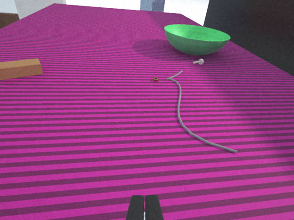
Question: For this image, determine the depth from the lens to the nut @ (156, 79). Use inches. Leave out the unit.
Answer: 14.7

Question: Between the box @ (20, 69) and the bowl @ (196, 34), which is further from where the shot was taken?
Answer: bowl

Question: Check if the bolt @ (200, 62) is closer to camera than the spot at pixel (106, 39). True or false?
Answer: True

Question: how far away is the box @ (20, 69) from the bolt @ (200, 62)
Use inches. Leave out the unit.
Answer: 15.8

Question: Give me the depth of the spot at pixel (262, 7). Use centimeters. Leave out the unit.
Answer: 80.0

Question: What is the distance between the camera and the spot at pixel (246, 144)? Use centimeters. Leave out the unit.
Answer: 24.9

